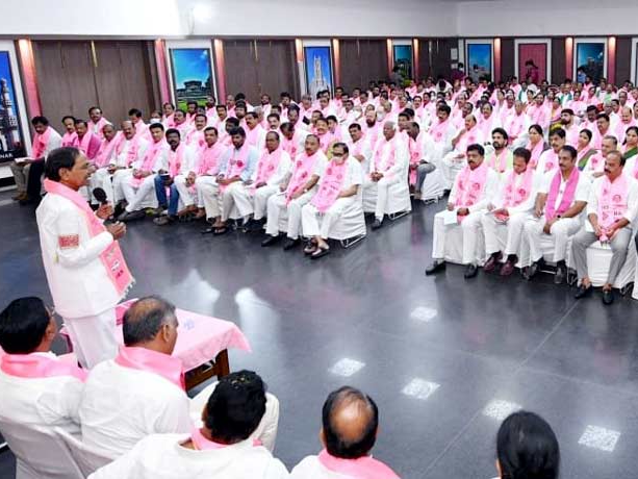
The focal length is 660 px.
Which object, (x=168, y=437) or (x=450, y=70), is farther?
(x=450, y=70)

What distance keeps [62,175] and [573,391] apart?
3.17 m

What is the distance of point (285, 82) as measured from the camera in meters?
16.7

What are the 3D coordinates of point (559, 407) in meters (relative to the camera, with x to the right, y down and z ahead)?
(1.39, 0.97, 3.81)

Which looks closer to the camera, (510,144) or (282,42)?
(510,144)

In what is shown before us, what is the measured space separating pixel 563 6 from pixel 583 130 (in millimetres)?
14133

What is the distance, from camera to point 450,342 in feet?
15.6

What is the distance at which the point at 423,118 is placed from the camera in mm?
12825

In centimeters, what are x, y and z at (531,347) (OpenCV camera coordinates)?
(148, 75, 461)

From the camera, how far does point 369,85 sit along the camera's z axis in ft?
60.3

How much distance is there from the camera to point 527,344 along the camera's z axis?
4669 mm

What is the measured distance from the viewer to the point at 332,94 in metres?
17.9

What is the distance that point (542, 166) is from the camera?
6.42 metres

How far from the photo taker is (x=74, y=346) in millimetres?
3617

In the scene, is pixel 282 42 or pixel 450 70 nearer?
pixel 282 42

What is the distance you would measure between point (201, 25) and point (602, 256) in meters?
11.0

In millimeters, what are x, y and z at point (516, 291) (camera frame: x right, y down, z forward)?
(1701, 443, 5680)

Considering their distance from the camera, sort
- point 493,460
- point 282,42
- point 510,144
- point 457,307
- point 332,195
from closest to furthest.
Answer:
point 493,460 → point 457,307 → point 332,195 → point 510,144 → point 282,42

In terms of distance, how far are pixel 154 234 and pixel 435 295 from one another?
3.90 meters

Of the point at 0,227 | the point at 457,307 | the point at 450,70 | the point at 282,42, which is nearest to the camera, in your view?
the point at 457,307

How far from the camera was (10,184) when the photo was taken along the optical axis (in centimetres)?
1158

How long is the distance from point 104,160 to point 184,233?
279 cm

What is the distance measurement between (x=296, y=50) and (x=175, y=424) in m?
15.2
